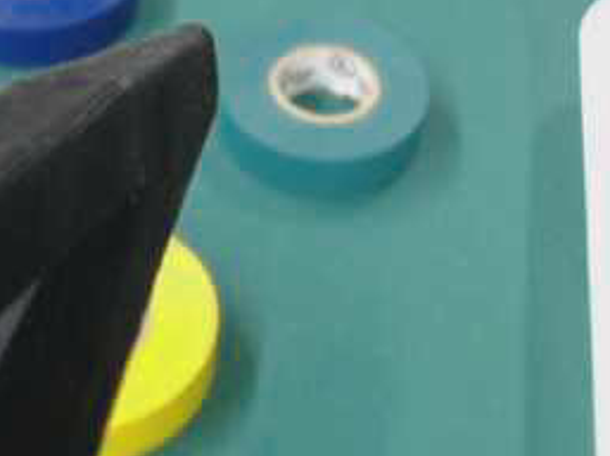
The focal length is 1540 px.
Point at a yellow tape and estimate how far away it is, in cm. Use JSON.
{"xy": [169, 366], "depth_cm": 41.5}
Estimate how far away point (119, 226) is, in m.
0.13
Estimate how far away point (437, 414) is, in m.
0.44
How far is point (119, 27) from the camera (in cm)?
53.3
